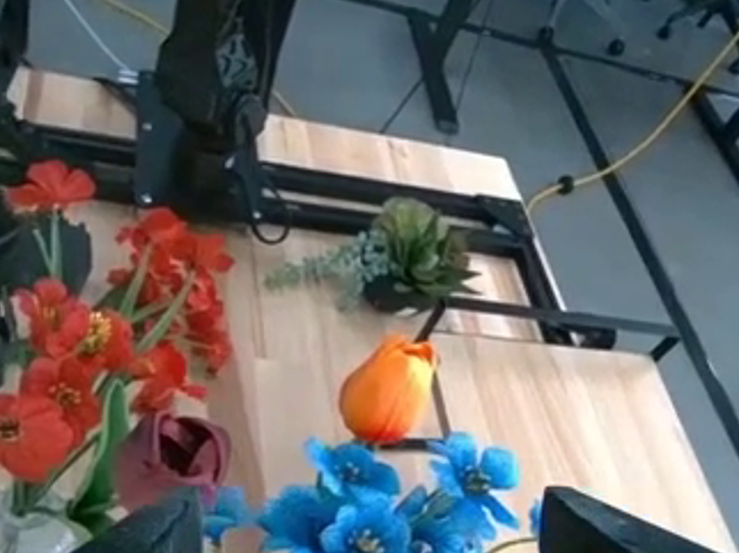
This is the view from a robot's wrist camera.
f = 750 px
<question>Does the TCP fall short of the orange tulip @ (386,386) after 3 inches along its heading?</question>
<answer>yes</answer>
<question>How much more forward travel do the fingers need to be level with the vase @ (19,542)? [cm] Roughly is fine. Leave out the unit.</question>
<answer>25</answer>
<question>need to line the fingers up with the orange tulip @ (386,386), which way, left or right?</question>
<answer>right</answer>
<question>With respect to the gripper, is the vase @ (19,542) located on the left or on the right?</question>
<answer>left</answer>
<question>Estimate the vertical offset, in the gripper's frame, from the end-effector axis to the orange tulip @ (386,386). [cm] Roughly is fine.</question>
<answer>4 down</answer>
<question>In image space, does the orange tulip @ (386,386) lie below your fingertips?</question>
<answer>no</answer>
